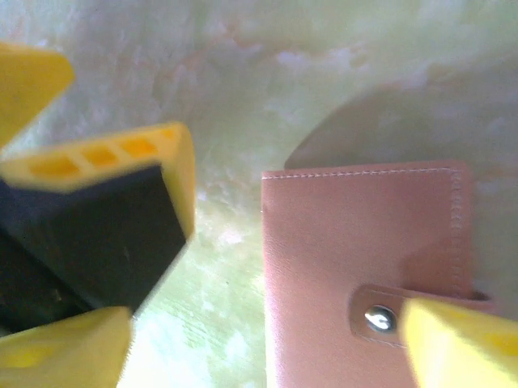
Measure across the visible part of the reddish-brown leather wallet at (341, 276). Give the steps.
Physical size ≈ 8.0 cm
Opposite edges: (266, 279), (471, 273)
Size in the image = √((471 - 266)² + (279 - 273)²) = 205 px
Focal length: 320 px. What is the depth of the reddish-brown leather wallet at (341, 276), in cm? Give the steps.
Distance = focal length · physical size / size in the image = 320 · 8.0 / 205 = 12.5 cm
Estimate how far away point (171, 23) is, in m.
0.176
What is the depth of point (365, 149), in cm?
12.4
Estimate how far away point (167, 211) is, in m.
0.093
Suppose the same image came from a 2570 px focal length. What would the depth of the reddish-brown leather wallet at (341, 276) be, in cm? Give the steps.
Distance = focal length · physical size / size in the image = 2570 · 8.0 / 205 = 100.3 cm
